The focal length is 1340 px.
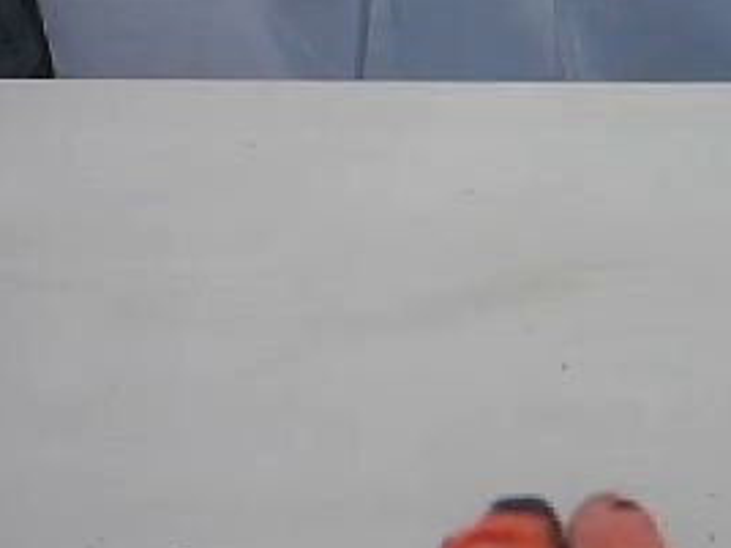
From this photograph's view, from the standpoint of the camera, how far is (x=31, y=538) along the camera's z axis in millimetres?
419

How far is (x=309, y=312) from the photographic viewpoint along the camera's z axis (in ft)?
1.675

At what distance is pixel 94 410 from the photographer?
0.471 metres

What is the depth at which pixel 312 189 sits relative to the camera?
59.6cm

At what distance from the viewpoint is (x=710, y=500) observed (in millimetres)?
400

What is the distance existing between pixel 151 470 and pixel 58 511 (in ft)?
0.096

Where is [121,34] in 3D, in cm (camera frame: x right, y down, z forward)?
(-14.3, -14.4, 82.9)

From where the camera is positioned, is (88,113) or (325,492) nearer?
(325,492)

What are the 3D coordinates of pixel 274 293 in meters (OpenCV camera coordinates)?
(-0.034, 0.007, 0.524)

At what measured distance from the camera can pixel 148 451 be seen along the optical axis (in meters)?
0.449

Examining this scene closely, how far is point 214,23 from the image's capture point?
2.678ft

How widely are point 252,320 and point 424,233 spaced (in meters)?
0.086

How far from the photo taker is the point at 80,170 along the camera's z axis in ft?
2.063

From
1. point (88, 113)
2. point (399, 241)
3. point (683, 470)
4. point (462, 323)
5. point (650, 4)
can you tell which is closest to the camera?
point (683, 470)

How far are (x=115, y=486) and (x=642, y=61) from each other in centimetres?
48.8

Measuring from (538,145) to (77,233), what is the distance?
0.205m

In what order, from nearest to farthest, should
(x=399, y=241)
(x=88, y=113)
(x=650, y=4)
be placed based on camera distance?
(x=399, y=241) → (x=88, y=113) → (x=650, y=4)

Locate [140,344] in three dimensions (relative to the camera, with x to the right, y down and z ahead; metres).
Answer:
(-0.080, 0.025, 0.502)

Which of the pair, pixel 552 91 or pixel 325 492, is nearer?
pixel 325 492

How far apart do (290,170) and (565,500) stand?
0.836 ft

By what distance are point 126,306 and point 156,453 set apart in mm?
93

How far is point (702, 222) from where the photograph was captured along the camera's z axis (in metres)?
0.543
